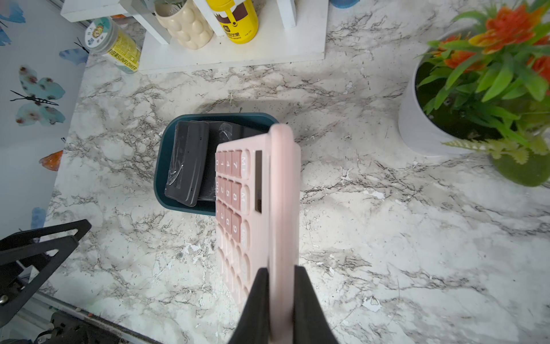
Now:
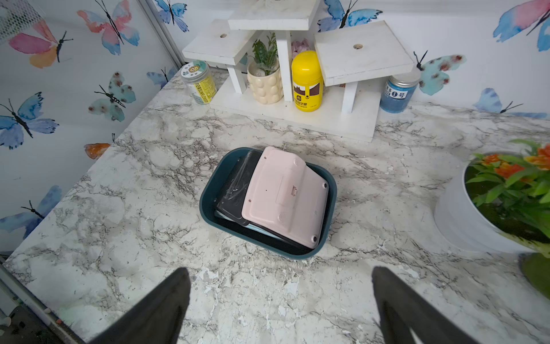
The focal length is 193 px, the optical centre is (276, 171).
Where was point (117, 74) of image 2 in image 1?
[23, 69]
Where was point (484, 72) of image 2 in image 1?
out of view
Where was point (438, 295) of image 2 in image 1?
[403, 209]
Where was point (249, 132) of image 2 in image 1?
[191, 91]
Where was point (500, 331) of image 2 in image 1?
[462, 226]
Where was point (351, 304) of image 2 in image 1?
[321, 238]
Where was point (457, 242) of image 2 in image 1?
[420, 151]
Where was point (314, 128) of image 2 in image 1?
[259, 61]
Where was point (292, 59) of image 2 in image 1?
out of view
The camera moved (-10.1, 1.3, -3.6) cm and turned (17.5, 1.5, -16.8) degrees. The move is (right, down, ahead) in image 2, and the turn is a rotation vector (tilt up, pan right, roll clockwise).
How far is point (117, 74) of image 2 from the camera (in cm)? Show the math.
Match in image 1: (23, 69)
Lens distortion: small, but non-square pixels can throw off triangulation
Depth by eye ≈ 61.3 cm
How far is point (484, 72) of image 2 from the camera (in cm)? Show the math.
Match in image 1: out of view, so can't triangulate
Depth by eye ≈ 40.8 cm
